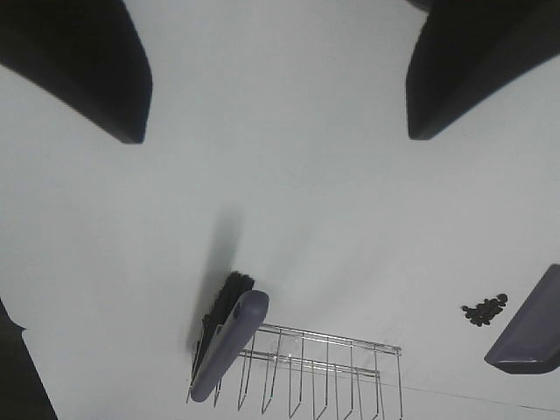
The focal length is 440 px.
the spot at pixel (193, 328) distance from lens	0.671 m.
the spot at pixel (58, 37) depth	0.070 m.
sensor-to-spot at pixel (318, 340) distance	0.668 m.
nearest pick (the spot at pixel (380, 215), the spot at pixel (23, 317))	The spot at pixel (380, 215).
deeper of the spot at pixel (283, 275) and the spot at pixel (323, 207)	The spot at pixel (283, 275).
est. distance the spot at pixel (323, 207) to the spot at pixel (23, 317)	0.511 m.
